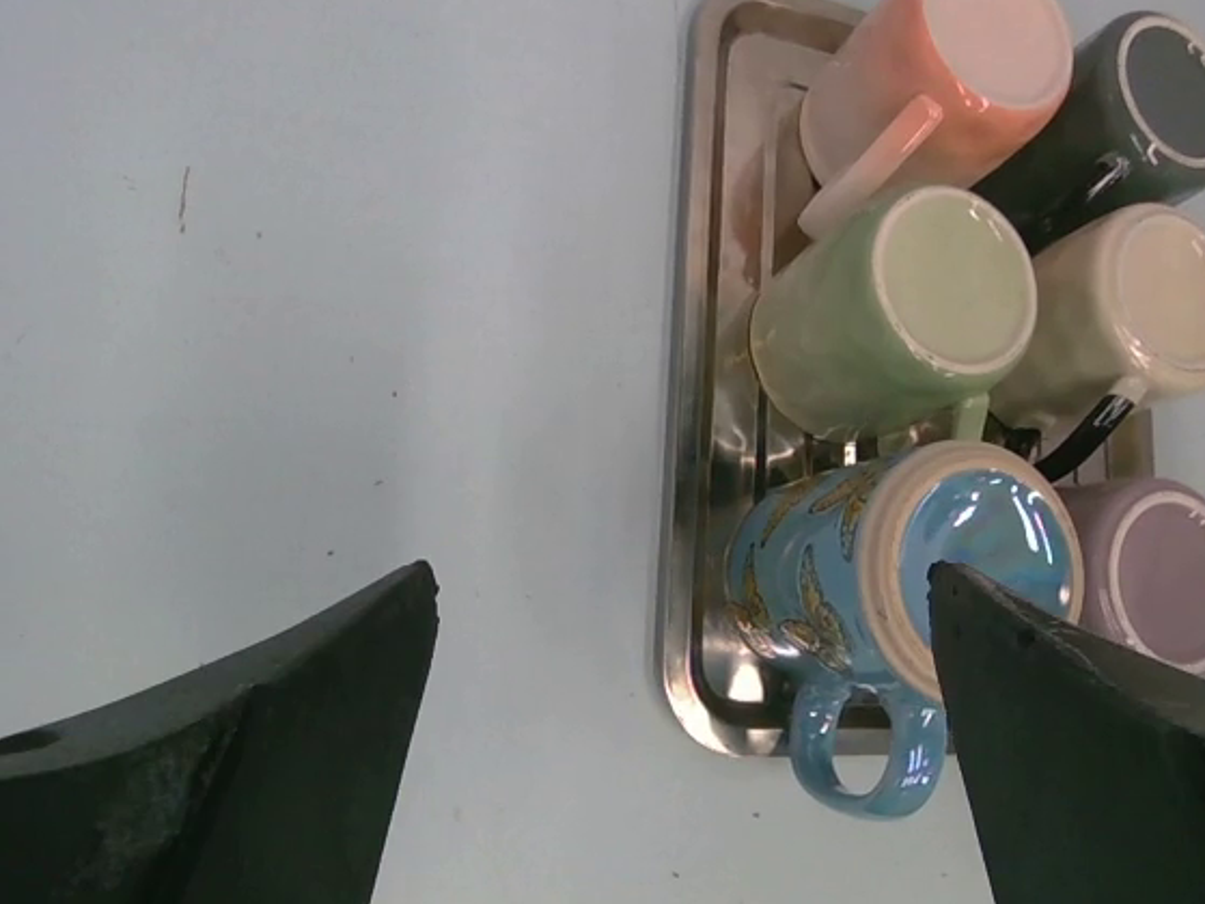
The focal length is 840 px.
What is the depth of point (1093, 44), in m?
0.360
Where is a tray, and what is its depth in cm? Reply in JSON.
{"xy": [764, 35], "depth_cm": 39.6}
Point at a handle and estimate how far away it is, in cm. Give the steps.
Location: (865, 175)
Opposite edges: (806, 232), (937, 104)
Size in pixels = sqrt((937 - 806)**2 + (232 - 104)**2) = 183 px
Physical size ~ 7.2 cm
Depth = focal length * physical size / size in pixels = 840 * 7.2 / 183 = 33.0 cm
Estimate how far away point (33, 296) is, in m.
0.281
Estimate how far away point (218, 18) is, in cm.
31.4
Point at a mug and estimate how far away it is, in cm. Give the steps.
Location: (956, 67)
Opposite edges: (857, 28), (982, 176)
Size in pixels = sqrt((982 - 857)**2 + (176 - 28)**2) = 194 px
Physical size ~ 8.0 cm
Depth = focal length * physical size / size in pixels = 840 * 8.0 / 194 = 34.6 cm
